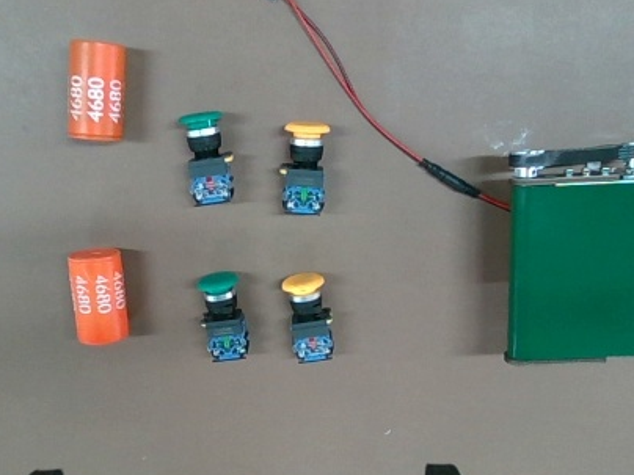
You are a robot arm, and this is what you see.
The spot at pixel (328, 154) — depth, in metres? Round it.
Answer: Its depth is about 0.55 m.
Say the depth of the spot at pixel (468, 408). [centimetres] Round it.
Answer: About 60 cm from the camera.
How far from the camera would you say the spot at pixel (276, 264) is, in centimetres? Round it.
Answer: Approximately 57 cm.
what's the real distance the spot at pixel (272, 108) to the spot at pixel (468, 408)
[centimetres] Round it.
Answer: Looks like 35 cm.
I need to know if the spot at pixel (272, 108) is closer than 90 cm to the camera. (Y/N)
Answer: Y
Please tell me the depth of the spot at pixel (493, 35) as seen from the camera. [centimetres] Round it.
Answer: The depth is 53 cm.
